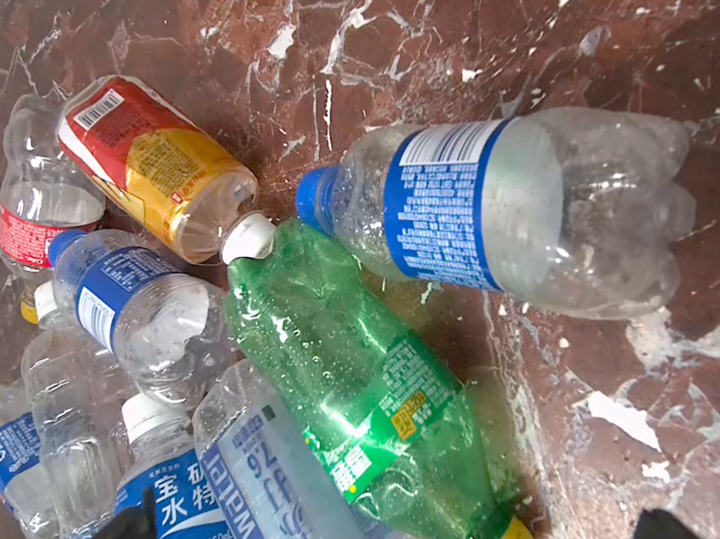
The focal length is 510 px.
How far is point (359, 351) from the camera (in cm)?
19.5
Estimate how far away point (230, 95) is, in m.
0.31
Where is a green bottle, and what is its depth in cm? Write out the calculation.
Position in the image: (369, 389)
Edges: (314, 452), (443, 364)
Span in the image = √((443 - 314)² + (452 - 364)²) = 156 px
Physical span ≈ 5.9 cm
Depth = focal length × physical span / span in the image = 510 × 5.9 / 156 = 19.3 cm
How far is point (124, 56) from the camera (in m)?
0.37
